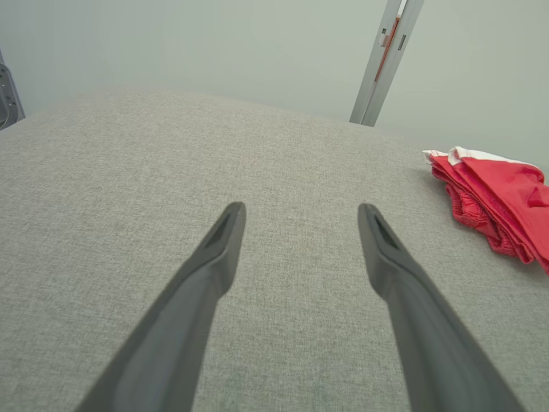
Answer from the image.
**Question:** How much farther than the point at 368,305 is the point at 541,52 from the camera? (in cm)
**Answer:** 42.3 centimetres.

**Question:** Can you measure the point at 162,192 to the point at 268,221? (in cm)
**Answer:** 9.8 centimetres.

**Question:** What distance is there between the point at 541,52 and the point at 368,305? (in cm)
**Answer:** 87.4 centimetres.

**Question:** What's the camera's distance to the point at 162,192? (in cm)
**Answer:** 25.3 centimetres.

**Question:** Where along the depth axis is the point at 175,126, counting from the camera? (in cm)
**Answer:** 34.6 centimetres.

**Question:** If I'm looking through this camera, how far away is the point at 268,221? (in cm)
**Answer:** 24.4 centimetres.

